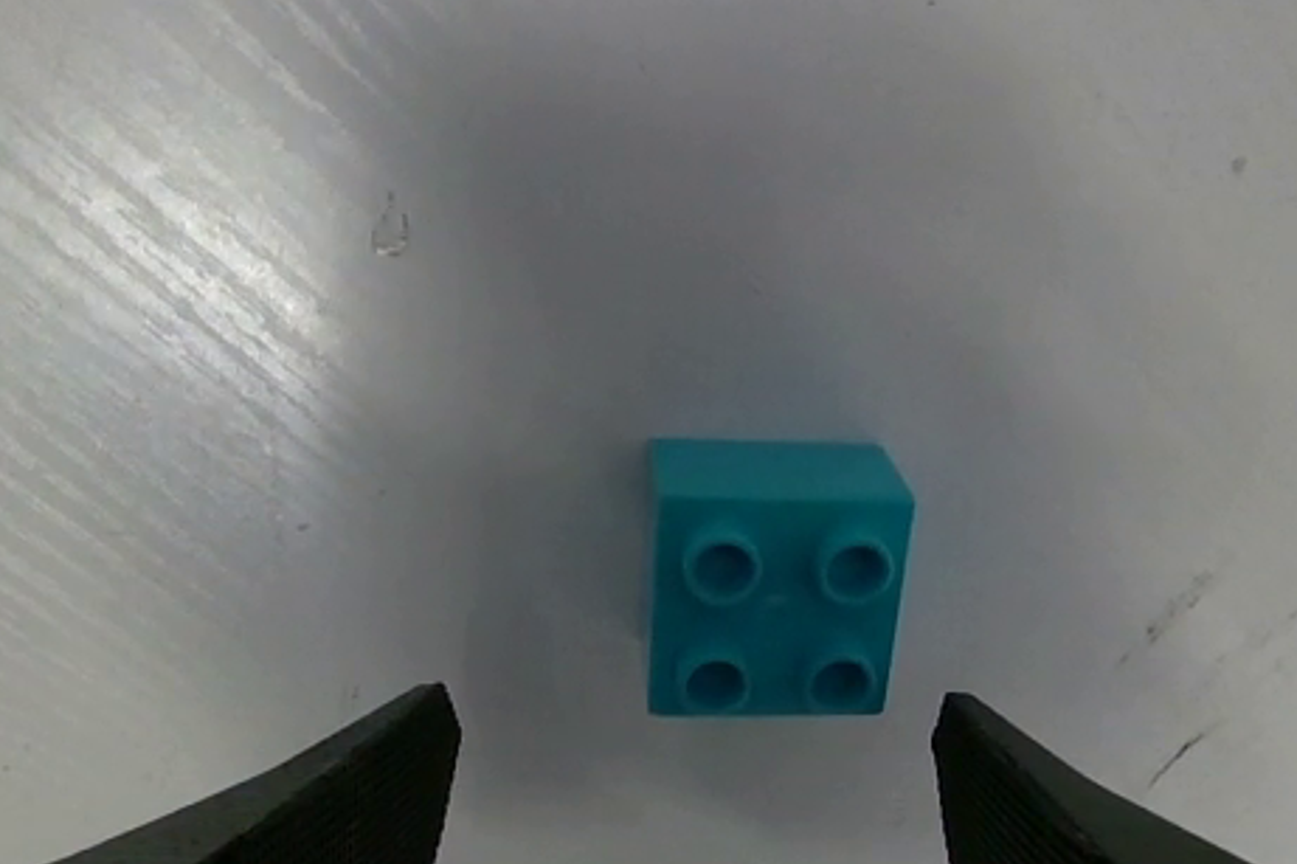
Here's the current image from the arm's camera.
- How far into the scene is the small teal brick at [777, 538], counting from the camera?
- 13.0 cm
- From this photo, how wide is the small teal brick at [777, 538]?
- 3.0 cm
